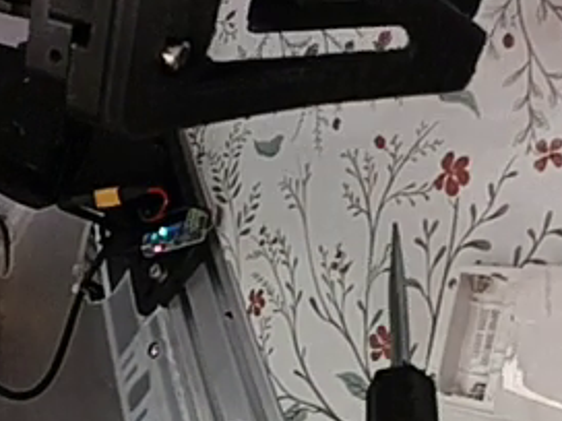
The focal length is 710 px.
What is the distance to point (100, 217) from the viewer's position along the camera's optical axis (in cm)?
47.8

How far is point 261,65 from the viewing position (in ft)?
0.504

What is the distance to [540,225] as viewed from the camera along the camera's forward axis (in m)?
0.249

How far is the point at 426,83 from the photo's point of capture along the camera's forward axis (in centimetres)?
14.8

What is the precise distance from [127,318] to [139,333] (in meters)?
0.023

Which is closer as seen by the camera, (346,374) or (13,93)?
(346,374)

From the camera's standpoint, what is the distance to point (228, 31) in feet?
1.595

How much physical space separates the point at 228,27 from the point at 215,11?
0.355m

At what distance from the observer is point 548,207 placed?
0.249 m

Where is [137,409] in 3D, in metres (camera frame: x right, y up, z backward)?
(-0.090, -0.120, -0.418)

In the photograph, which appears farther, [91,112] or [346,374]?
[346,374]

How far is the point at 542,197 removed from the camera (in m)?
0.252

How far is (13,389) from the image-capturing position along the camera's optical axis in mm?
588

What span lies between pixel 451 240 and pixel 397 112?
0.077 meters

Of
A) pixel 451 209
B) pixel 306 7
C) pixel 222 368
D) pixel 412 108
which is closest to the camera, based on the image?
pixel 306 7

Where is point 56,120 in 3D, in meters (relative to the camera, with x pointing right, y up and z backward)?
(-0.133, 0.053, -0.402)

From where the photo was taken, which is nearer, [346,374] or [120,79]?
[120,79]

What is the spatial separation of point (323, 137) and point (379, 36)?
0.060 meters

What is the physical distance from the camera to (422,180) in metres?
0.301

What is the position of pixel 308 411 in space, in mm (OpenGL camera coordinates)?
(11, -91, -310)

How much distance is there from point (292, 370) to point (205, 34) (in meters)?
0.213

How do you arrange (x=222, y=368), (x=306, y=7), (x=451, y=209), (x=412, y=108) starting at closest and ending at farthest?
(x=306, y=7), (x=451, y=209), (x=412, y=108), (x=222, y=368)
